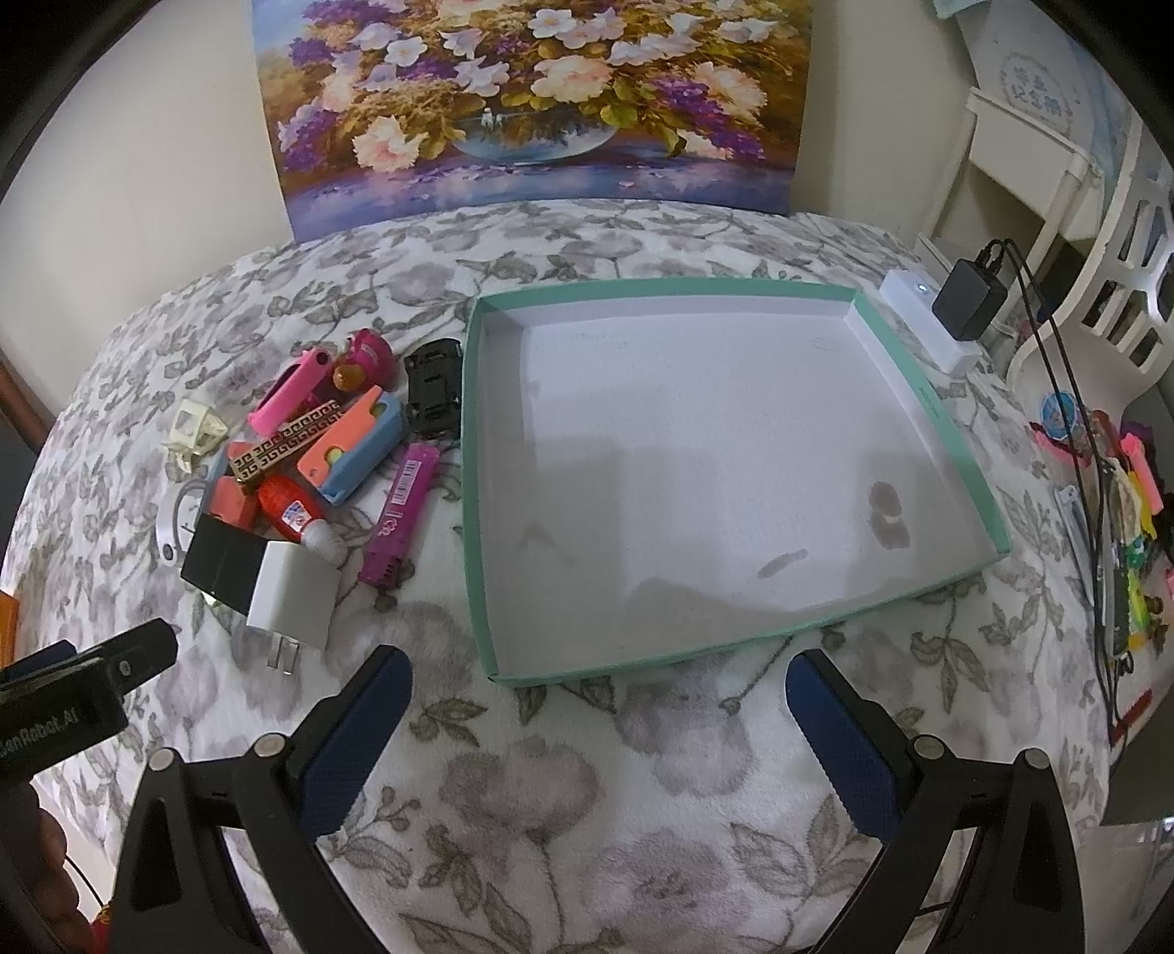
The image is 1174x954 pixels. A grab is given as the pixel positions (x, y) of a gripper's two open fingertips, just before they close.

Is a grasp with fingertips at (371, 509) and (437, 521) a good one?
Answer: Yes

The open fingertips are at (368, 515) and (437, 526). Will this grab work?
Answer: Yes

